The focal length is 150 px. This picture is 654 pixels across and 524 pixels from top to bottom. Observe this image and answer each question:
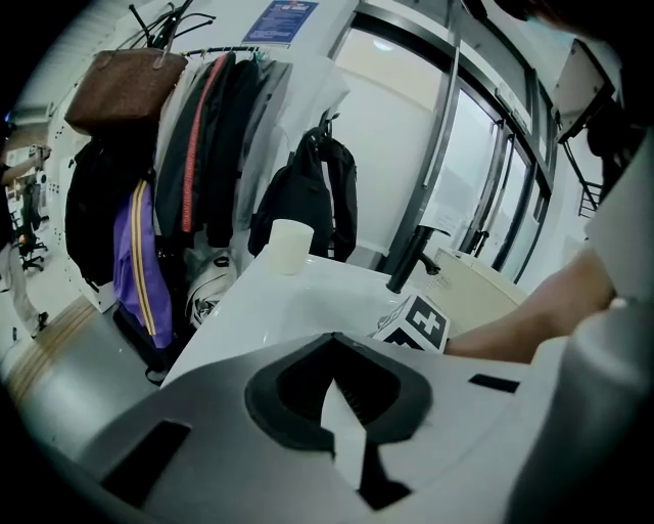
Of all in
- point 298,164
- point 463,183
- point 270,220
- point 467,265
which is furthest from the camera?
point 463,183

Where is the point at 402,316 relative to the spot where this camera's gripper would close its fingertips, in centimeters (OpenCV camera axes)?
(7.0, 0.9, 4.0)

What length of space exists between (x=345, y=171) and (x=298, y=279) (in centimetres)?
45.4

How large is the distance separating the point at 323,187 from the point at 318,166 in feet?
0.237

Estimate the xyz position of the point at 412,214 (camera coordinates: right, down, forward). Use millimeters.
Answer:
(631, -336, 1067)

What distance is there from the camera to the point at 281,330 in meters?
0.196

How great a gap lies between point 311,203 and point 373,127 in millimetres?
956

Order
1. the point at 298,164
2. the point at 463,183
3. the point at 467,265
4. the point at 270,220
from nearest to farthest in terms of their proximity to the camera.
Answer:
the point at 467,265 → the point at 298,164 → the point at 270,220 → the point at 463,183

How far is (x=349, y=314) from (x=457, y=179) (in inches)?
58.67

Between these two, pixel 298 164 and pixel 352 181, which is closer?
pixel 298 164

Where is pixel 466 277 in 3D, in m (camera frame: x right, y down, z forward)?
(0.324, 0.046, 0.292)

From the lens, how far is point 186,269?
70.9 cm

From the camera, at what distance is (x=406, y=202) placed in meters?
1.085

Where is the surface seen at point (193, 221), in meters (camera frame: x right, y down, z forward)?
(-0.444, -0.121, 0.400)

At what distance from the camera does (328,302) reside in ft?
0.927

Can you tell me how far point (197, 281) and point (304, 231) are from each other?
67.0 cm

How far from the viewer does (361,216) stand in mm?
1132

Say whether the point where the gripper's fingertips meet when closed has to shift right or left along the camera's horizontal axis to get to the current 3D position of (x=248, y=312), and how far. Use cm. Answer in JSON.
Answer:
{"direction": "left", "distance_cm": 12.0}

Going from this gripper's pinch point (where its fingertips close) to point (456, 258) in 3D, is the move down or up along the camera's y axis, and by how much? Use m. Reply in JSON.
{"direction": "up", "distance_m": 0.053}

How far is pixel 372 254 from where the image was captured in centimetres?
127.9

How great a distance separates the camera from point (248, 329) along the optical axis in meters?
0.172

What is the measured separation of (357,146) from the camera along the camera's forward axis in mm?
924

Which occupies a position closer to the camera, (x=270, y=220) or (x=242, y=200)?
(x=242, y=200)

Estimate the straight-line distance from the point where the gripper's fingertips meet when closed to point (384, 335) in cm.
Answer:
8.0

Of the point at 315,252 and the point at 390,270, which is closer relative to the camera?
the point at 315,252

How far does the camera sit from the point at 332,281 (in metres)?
0.332

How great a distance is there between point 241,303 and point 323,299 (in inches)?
5.64
